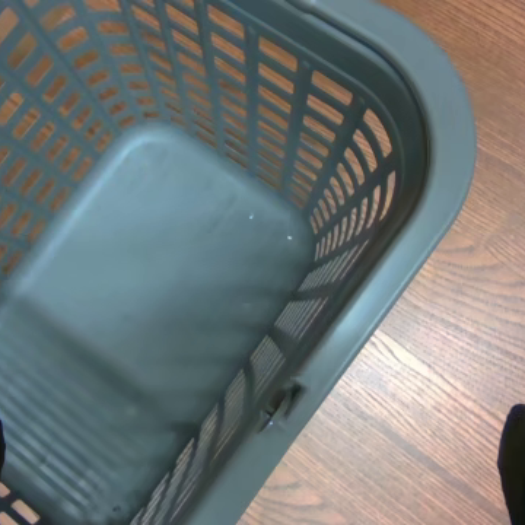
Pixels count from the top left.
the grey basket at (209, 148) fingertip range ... 16 inches
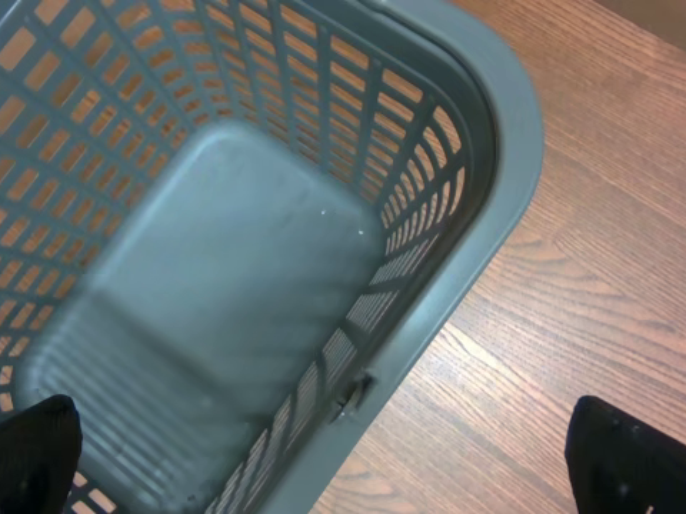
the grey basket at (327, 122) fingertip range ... 12 inches
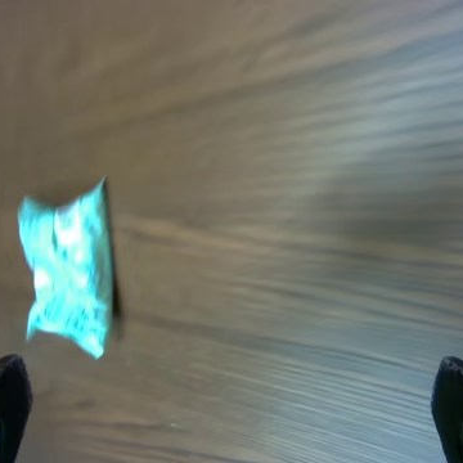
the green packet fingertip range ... 9 inches
